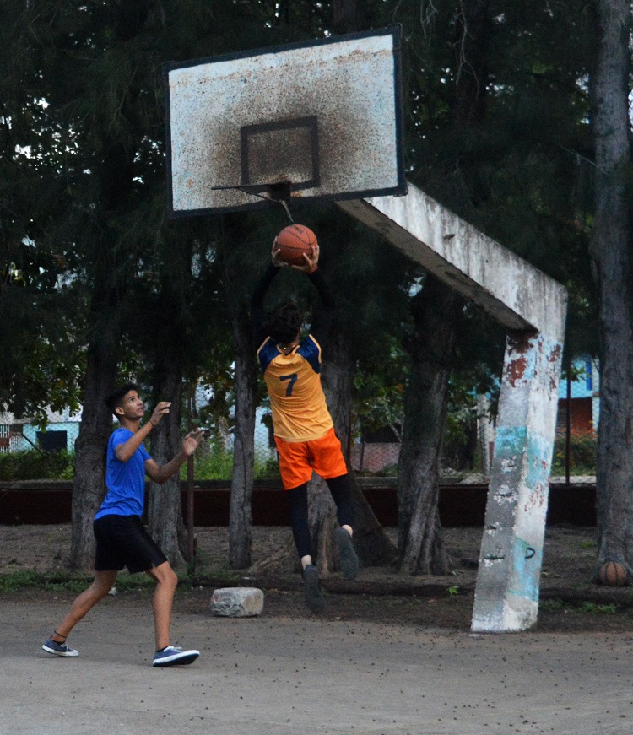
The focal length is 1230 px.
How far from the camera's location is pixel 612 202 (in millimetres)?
11914

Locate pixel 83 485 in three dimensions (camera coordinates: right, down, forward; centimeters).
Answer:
(-273, 139, 1443)

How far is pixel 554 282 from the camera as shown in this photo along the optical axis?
10172mm

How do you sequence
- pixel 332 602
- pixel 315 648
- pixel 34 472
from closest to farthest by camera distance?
pixel 315 648
pixel 332 602
pixel 34 472

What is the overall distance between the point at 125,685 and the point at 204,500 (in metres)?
12.6

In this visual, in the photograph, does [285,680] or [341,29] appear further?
[341,29]

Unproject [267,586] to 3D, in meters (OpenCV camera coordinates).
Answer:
(-0.50, 2.23, 12.47)

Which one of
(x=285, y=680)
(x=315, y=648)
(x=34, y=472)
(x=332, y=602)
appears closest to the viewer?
(x=285, y=680)

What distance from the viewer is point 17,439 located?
29.5 meters

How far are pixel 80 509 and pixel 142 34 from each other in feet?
18.0

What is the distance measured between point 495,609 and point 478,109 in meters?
6.23

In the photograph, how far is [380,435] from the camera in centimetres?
3559

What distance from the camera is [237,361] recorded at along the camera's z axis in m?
14.5

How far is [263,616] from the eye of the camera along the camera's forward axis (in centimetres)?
1109

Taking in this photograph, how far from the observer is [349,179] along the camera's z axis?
8.24m

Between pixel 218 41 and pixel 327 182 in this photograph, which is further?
pixel 218 41

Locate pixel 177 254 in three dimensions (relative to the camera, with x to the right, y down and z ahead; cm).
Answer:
(-147, -120, 1302)

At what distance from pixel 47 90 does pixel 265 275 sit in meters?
7.33

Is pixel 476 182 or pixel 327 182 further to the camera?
pixel 476 182

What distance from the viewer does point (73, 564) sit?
1446 centimetres

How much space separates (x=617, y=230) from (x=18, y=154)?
7.05 m

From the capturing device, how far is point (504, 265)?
9.67 meters

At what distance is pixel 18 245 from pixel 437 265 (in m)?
6.71
